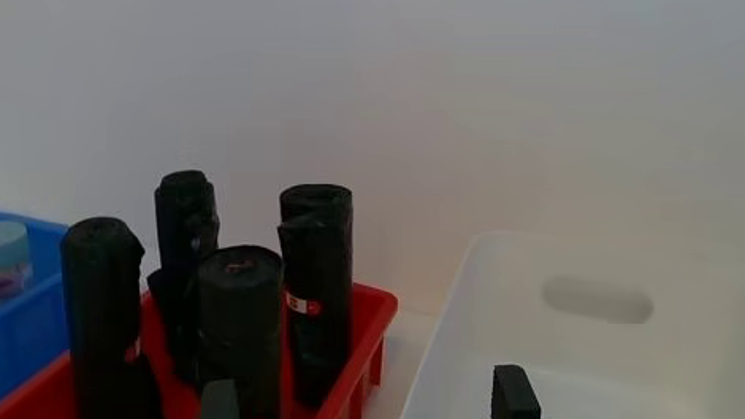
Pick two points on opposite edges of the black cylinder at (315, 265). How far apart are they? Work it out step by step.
Physical size ≈ 15.9 cm
Edge pixels: (315, 184), (315, 407)
Size in pixels = 407 - 184 = 223 px
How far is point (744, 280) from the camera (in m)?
0.425
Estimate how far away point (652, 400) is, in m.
0.464
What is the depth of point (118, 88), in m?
0.618
